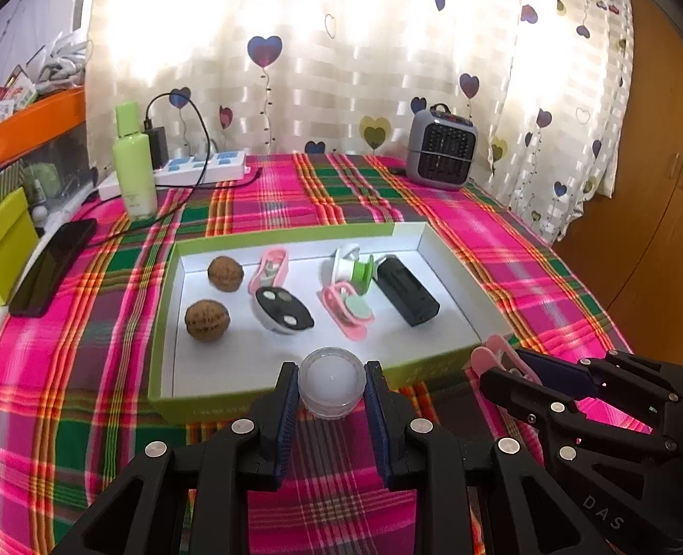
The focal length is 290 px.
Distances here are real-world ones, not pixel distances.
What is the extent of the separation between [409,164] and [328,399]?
1.414 ft

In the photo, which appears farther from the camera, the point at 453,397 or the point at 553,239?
the point at 553,239

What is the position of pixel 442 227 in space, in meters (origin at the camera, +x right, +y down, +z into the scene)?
(0.130, -0.066, 0.355)

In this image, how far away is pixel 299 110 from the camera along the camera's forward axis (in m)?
0.49

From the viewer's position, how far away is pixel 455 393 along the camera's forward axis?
0.18 metres

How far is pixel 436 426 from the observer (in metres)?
0.07

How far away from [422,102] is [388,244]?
0.43m

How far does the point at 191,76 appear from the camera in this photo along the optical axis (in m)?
0.40

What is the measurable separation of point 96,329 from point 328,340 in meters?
0.20

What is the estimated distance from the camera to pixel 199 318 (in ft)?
0.57

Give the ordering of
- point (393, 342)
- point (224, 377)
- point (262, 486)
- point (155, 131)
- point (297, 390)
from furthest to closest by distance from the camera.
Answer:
point (155, 131) > point (393, 342) > point (224, 377) > point (297, 390) > point (262, 486)

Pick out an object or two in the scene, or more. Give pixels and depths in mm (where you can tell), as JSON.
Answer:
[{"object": "green bottle", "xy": [135, 164], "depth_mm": 259}, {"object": "black rectangular block", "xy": [407, 292], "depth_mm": 225}, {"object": "green-edged box", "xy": [236, 369], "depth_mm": 176}, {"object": "small grey heater", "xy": [442, 153], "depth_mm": 420}, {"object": "small round clear jar", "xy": [331, 387]}]

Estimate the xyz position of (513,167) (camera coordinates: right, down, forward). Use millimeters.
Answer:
(470, -305, 654)

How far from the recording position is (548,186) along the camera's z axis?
0.72 m

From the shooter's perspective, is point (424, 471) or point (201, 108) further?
point (201, 108)

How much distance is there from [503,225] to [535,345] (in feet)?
0.80

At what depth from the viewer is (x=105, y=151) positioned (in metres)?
0.39

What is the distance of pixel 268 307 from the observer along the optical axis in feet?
0.62
